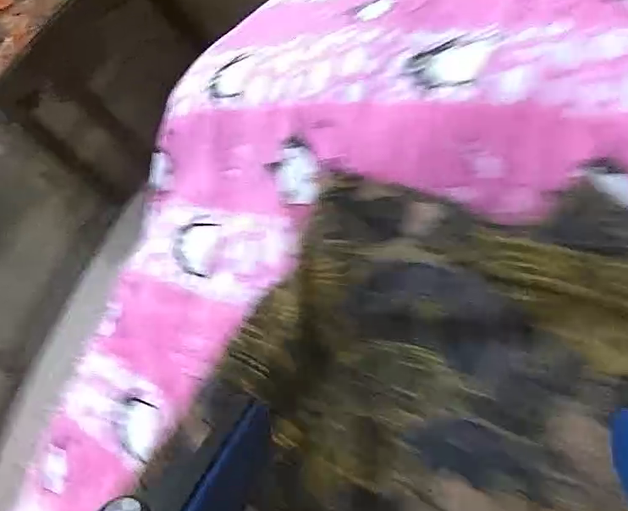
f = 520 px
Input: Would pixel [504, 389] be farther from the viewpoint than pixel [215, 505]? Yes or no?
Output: Yes
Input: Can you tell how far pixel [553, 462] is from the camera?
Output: About 17.1 cm
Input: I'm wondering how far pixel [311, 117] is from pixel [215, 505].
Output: About 28.0 cm
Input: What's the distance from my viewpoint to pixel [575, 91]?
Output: About 22.4 cm
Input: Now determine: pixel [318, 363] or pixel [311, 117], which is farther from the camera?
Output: Pixel [311, 117]
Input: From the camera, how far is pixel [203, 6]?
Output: About 166.1 cm
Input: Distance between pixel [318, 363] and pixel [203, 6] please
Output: About 171.9 cm
